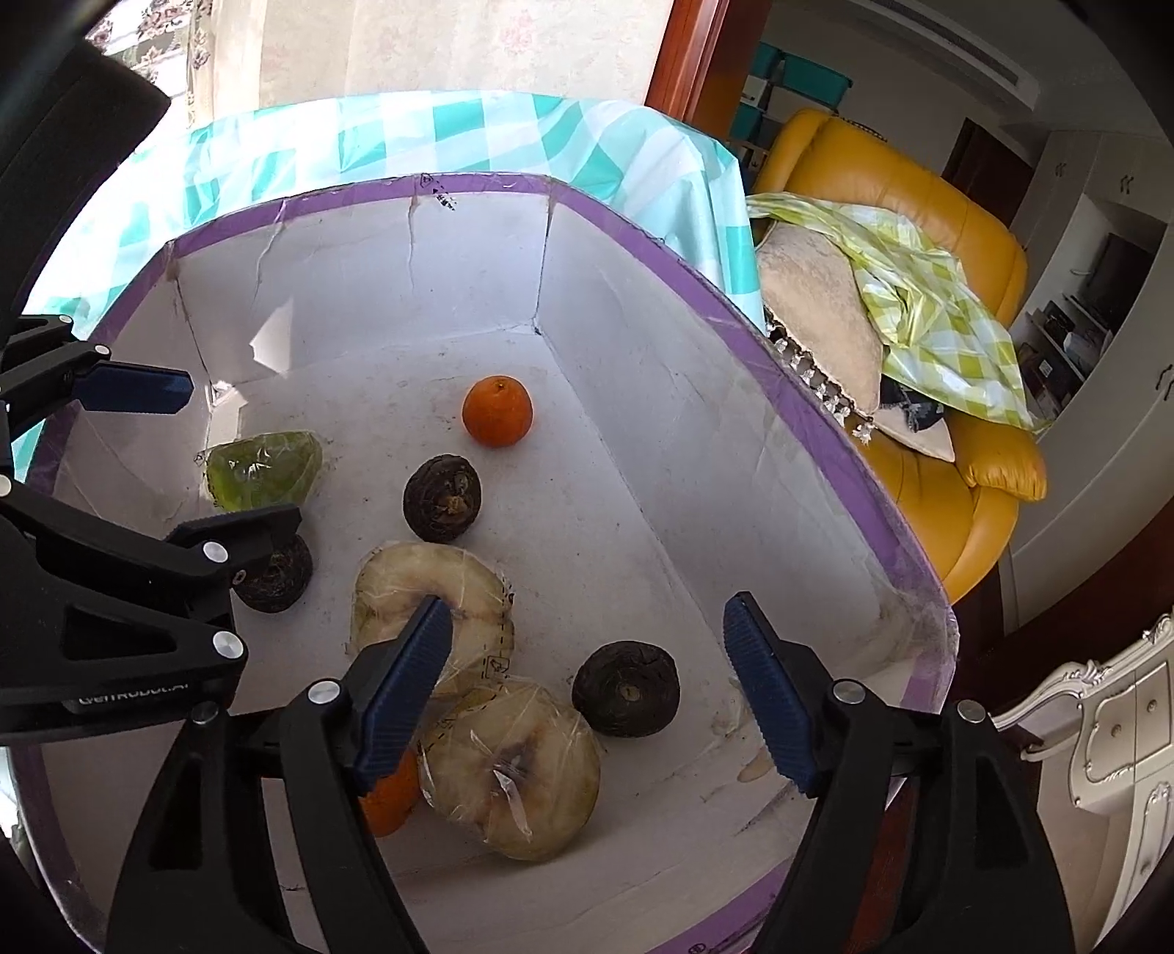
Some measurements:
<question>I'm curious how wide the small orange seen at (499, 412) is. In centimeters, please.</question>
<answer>4 cm</answer>
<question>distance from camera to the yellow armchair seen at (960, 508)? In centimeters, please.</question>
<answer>63 cm</answer>
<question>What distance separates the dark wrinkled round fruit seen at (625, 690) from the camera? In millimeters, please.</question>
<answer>156 mm</answer>
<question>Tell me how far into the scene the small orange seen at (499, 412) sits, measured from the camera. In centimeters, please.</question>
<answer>22 cm</answer>
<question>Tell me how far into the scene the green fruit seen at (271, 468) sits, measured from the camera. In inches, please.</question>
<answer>6 in</answer>
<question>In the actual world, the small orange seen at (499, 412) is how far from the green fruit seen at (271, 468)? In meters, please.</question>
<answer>0.11 m</answer>
